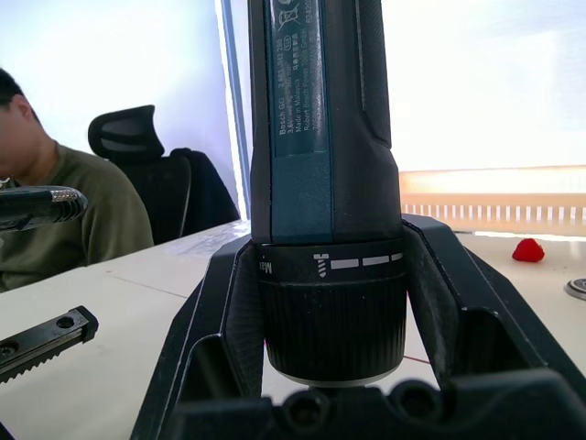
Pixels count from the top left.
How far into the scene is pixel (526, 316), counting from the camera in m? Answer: 0.062m
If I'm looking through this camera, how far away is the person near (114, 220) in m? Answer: 0.874m
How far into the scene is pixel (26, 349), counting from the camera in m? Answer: 0.143m
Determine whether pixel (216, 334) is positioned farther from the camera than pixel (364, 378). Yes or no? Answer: no
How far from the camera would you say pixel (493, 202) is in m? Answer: 0.520m
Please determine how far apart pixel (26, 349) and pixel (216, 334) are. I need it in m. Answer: 0.131m
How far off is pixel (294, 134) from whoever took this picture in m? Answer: 0.082m
